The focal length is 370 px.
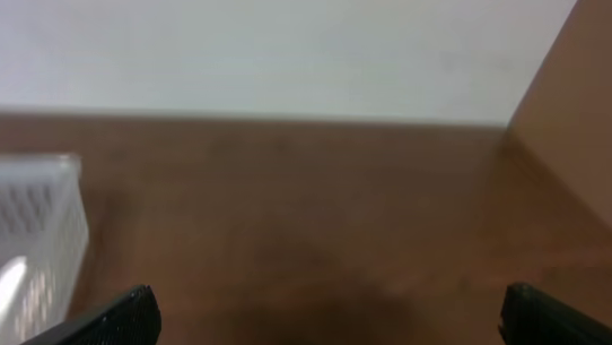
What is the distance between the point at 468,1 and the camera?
0.55 metres

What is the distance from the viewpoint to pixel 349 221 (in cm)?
45.4

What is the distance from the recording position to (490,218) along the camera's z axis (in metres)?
0.49

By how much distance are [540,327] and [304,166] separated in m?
0.46

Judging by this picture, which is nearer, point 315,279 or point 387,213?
point 315,279

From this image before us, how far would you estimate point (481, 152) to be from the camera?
2.045 ft

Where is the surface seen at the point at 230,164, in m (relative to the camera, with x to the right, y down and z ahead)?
(-0.103, -0.011, 0.514)

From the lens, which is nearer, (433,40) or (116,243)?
(116,243)

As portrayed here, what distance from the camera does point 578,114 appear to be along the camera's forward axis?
1.845 feet

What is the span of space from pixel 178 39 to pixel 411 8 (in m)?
0.34

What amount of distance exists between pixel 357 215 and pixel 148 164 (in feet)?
0.93

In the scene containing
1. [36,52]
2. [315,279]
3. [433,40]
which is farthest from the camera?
[433,40]

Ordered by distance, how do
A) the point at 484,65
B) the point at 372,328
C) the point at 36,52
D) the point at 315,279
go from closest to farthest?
the point at 372,328 → the point at 315,279 → the point at 36,52 → the point at 484,65

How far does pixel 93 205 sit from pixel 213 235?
5.69 inches

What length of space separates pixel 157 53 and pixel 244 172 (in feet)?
0.69

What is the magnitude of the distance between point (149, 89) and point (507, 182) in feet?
1.87

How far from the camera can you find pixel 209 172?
0.50m

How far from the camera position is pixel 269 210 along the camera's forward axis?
1.480ft

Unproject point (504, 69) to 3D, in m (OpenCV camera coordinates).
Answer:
(0.351, -0.182, 0.634)

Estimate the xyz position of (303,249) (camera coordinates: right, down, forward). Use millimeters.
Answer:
(-3, 86, 410)

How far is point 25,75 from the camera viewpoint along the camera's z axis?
52.1cm

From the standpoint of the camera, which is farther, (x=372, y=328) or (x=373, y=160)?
(x=373, y=160)

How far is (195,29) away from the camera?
0.52 m
